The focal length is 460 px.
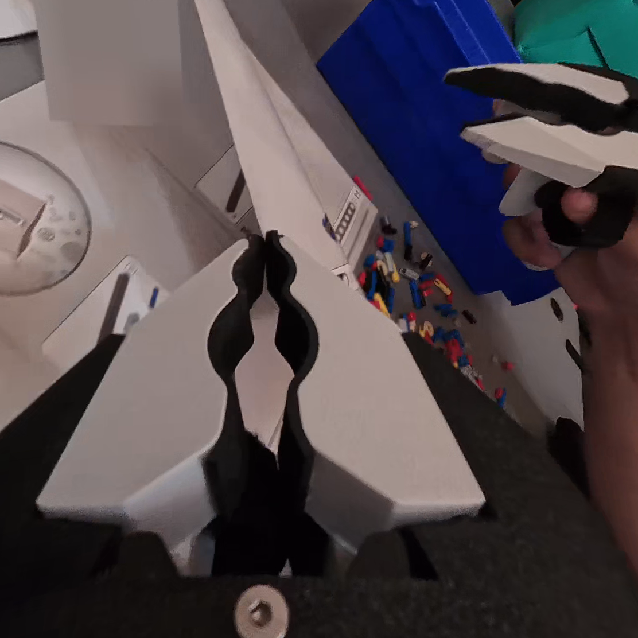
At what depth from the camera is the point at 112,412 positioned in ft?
0.249

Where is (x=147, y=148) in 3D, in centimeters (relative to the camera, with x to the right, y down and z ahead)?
(-8.8, -8.7, 22.1)

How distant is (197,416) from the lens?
0.252 feet

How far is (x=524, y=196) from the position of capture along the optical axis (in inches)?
10.04

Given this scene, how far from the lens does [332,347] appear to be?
94 mm

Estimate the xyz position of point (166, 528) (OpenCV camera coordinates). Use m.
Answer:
(-0.023, 0.030, 0.066)

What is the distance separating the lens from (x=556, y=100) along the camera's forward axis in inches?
10.20

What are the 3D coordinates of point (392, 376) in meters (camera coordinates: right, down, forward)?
(0.013, 0.010, 0.089)

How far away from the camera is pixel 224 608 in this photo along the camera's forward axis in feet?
0.168

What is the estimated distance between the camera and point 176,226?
22.0 cm

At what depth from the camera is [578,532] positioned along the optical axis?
0.222ft

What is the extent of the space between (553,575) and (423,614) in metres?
0.020

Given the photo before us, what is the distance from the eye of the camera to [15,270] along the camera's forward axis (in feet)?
0.517
